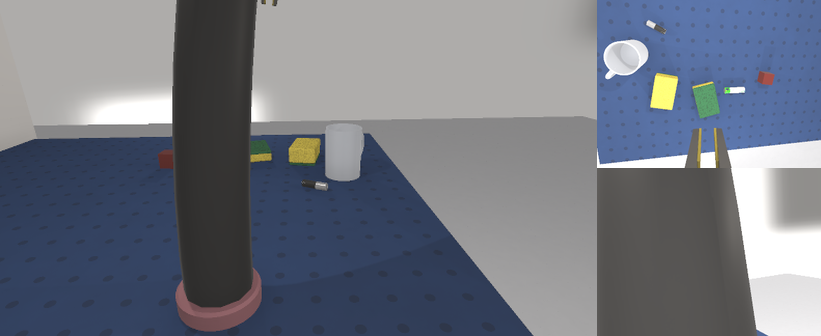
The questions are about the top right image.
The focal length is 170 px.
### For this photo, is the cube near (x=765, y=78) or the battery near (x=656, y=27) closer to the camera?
The battery is nearer.

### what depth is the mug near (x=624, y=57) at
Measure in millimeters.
Depth: 444 millimeters.

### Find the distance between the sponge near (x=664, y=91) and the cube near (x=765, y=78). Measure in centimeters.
Just about 30.3 centimeters.

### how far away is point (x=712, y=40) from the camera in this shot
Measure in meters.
The depth is 0.477 meters.

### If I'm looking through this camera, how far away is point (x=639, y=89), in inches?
Roughly 18.8 inches from the viewpoint.

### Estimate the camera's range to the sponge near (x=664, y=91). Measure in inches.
17.8 inches.

